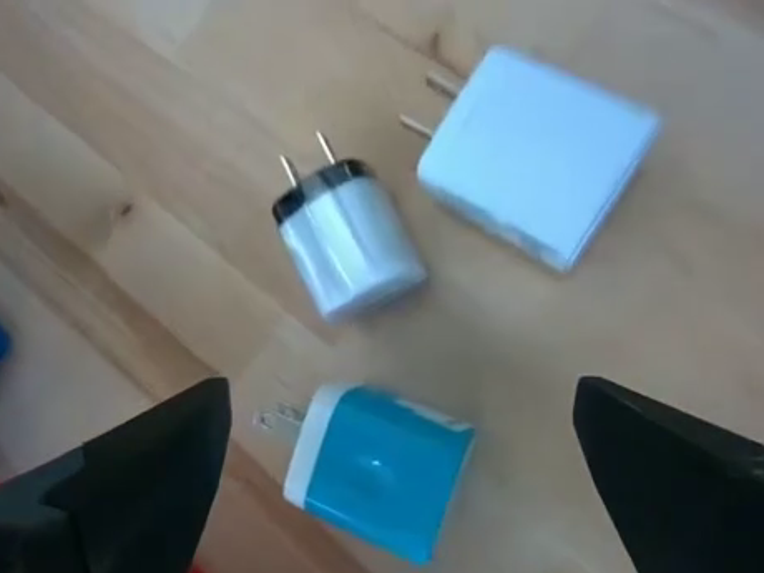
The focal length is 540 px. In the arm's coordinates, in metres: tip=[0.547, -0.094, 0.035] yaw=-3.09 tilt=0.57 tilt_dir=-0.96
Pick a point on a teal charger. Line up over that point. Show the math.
Teal charger: pixel (377, 487)
Going straight down, the gripper lands at: (444, 390)
Error right in the image: about -0.009 m
Error up in the image: about -0.020 m
Image right, in the arm's axes = (cos(yaw), sin(yaw)) = (cos(-3.09), sin(-3.09)) = (-0.999, -0.052)
Image up, in the arm's axes = (-sin(yaw), cos(yaw)) = (0.052, -0.999)
Move = error right * image right + error up * image up = -0.009 * (-0.999, -0.052) + (-0.020) * (0.052, -0.999) = (0.008, 0.020) m
Target = tip + move = (0.547, -0.094) + (0.008, 0.020) = (0.555, -0.074) m
Distance to move = sqrt(0.008^2 + 0.020^2) = 0.022 m
Lined up already (within 0.02 m)? 0.022 >= 0.02, so no
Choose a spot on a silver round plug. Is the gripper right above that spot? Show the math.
Silver round plug: pixel (349, 249)
Going straight down, the gripper lands at: (444, 390)
Error right in the image: about -0.017 m
Error up in the image: about 0.035 m
Image right, in the arm's axes = (cos(yaw), sin(yaw)) = (cos(-3.09), sin(-3.09)) = (-0.999, -0.052)
Image up, in the arm's axes = (-sin(yaw), cos(yaw)) = (0.052, -0.999)
Move = error right * image right + error up * image up = -0.017 * (-0.999, -0.052) + 0.035 * (0.052, -0.999) = (0.019, -0.034) m
Target = tip + move = (0.547, -0.094) + (0.019, -0.034) = (0.566, -0.128) m
Distance to move = sqrt(0.019^2 + (-0.034)^2) = 0.039 m
Lined up (within 0.02 m)? 0.039 >= 0.02, so no
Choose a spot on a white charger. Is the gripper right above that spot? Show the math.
White charger: pixel (538, 153)
Going straight down, the gripper lands at: (444, 390)
Error right in the image: about 0.028 m
Error up in the image: about 0.055 m
Image right, in the arm's axes = (cos(yaw), sin(yaw)) = (cos(-3.09), sin(-3.09)) = (-0.999, -0.052)
Image up, in the arm's axes = (-sin(yaw), cos(yaw)) = (0.052, -0.999)
Move = error right * image right + error up * image up = 0.028 * (-0.999, -0.052) + 0.055 * (0.052, -0.999) = (-0.025, -0.056) m
Target = tip + move = (0.547, -0.094) + (-0.025, -0.056) = (0.522, -0.150) m
Distance to move = sqrt((-0.025)^2 + (-0.056)^2) = 0.061 m
Lined up (within 0.02 m)? 0.061 >= 0.02, so no
